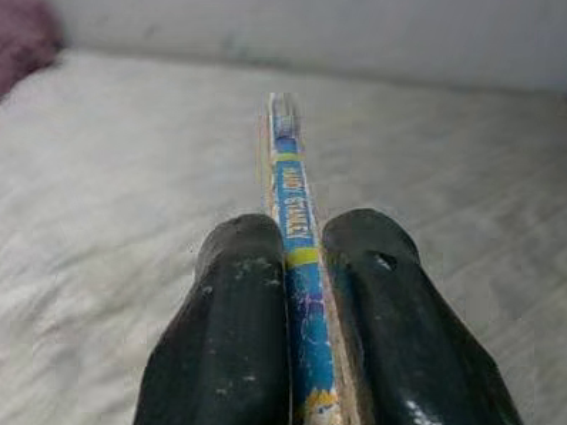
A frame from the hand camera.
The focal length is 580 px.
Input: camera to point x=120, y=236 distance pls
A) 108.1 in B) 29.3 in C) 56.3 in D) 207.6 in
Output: B) 29.3 in
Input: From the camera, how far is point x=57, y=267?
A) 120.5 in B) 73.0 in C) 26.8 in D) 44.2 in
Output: C) 26.8 in
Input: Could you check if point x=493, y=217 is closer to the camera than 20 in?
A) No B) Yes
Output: A) No
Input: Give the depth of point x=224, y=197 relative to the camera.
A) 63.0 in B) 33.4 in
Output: B) 33.4 in
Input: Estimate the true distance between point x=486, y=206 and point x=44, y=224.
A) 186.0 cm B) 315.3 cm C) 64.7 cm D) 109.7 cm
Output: C) 64.7 cm
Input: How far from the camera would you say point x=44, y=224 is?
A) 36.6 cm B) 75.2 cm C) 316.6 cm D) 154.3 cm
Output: B) 75.2 cm
